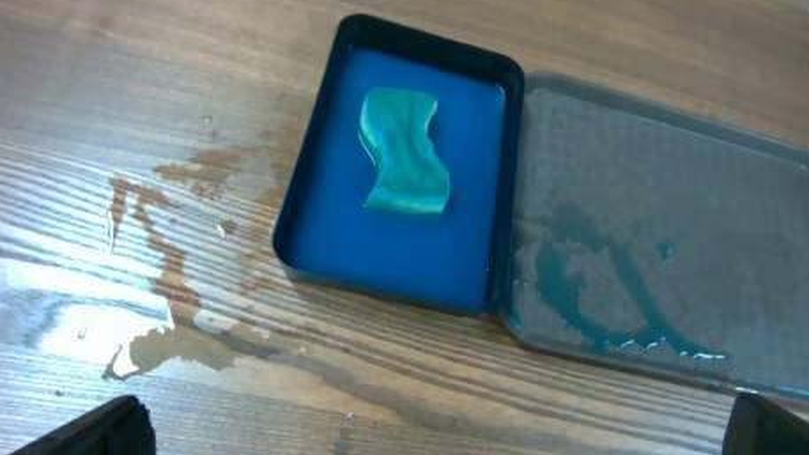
Report fingertip-to-green sponge range. I need it in mm.
About 401 mm
Ignoring left-right and up-down, how far ahead of the fingers along the approach axis is the smaller deep-blue tray at (429, 259)? I need it in mm.
About 356 mm
Could you work out how far sideways the hand has to go to line up with the smaller deep-blue tray at (429, 259)? I need it in mm.
9 mm left
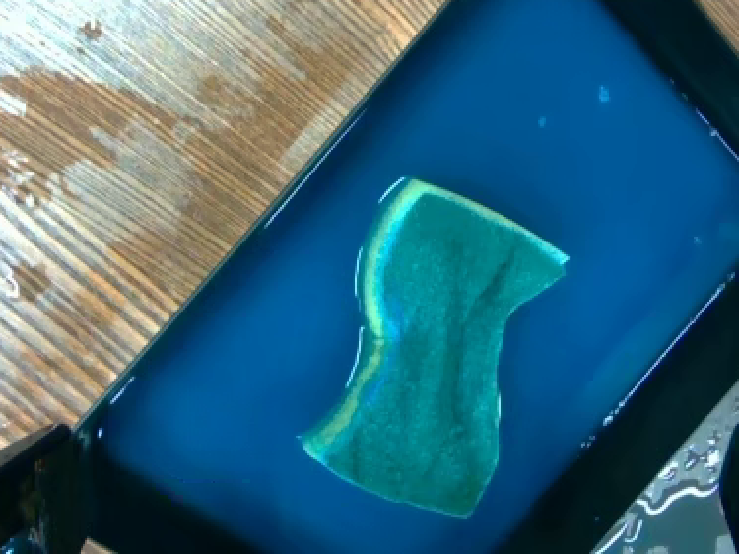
Report fingertip-to-green sponge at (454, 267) range. I need it in mm.
About 135 mm
